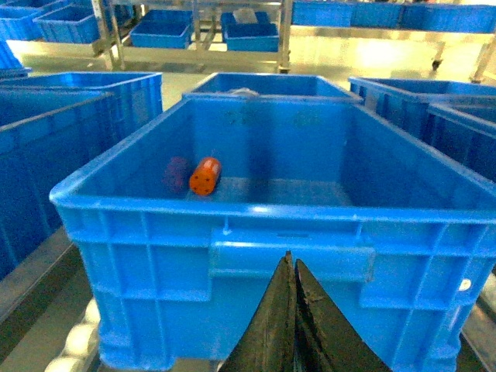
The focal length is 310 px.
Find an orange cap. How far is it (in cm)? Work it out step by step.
Pixel: (204, 178)
Edges: (196, 193), (214, 158)
Apparent size = √((214 − 196)² + (193 − 158)²) = 39 px
True size ≈ 7.1 cm
Distance from the camera = focal length × true size / apparent size = 310 × 7.1 / 39 = 56.4 cm
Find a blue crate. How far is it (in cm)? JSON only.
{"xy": [390, 221], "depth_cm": 18.9}
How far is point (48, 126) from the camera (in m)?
0.416
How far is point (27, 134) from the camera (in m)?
0.375
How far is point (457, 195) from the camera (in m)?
0.262
